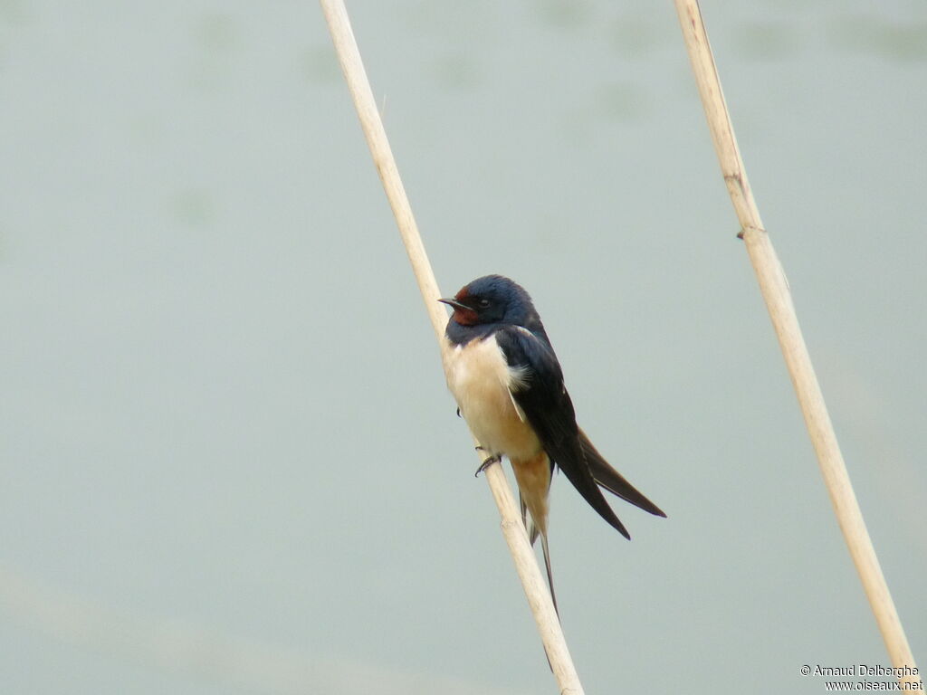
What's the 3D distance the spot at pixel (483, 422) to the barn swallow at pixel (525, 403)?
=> Around 2.2 cm, point to point.
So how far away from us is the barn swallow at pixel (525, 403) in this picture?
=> 80.5 cm.
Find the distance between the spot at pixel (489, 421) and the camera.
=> It's about 81.1 cm away.
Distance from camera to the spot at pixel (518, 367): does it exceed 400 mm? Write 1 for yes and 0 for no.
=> 1
